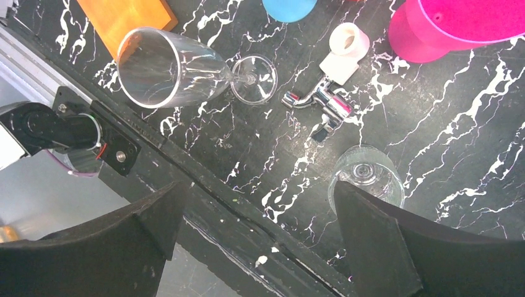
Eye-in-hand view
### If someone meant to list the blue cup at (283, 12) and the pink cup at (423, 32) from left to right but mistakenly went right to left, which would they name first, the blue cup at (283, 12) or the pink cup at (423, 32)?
the pink cup

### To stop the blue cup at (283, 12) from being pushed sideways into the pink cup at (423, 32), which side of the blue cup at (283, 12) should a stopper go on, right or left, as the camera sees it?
right

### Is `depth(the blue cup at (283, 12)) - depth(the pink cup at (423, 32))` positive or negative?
positive

